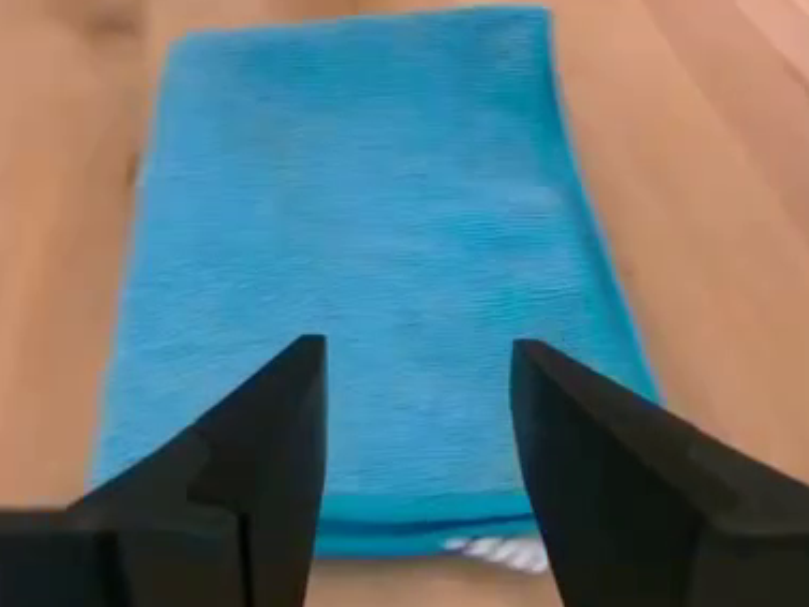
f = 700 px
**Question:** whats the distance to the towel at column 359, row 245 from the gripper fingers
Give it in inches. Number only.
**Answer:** 4.4

